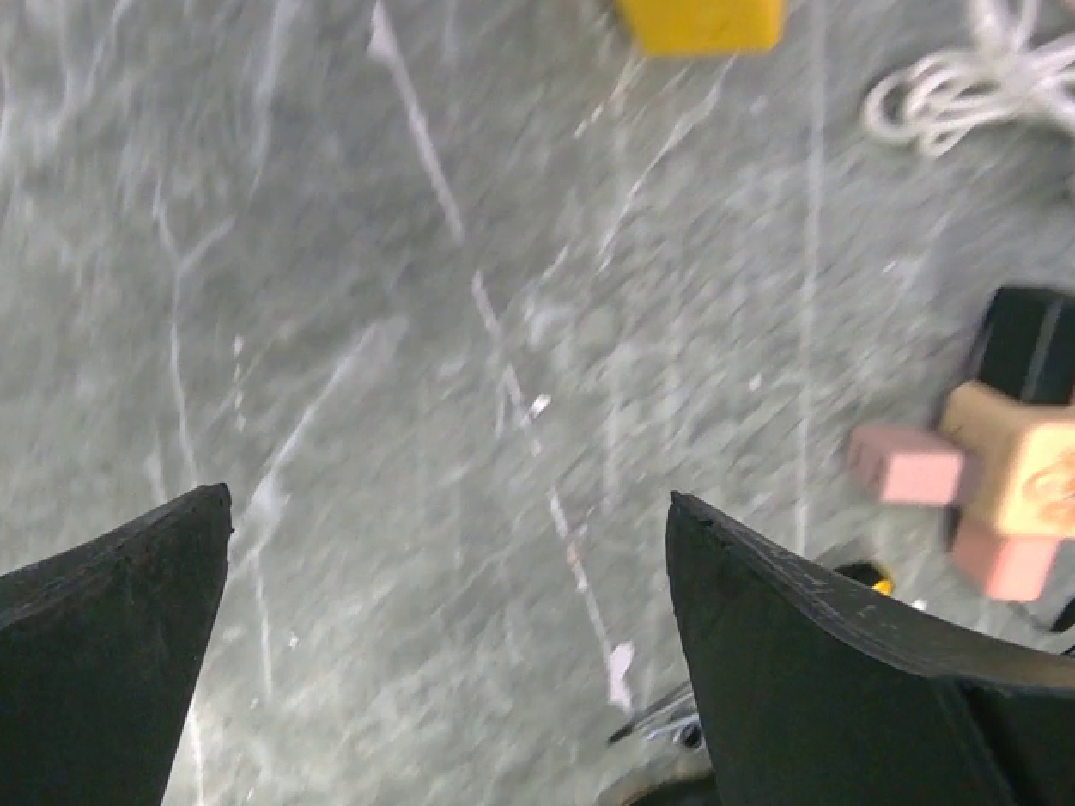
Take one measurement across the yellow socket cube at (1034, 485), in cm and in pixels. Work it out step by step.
Actual size ≈ 5.8 cm
Opposite edges: (1024, 536), (1051, 406)
Size in the image = √((1051 - 1024)² + (536 - 406)²) = 133 px
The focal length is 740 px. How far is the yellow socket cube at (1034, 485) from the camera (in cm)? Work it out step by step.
Depth = focal length · actual size / size in the image = 740 · 5.8 / 133 = 32.3 cm
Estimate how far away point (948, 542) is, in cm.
39.7
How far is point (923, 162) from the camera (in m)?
0.378
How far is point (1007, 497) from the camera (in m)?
0.323
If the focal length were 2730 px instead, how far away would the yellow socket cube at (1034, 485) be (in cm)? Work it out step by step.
Depth = focal length · actual size / size in the image = 2730 · 5.8 / 133 = 119.1 cm
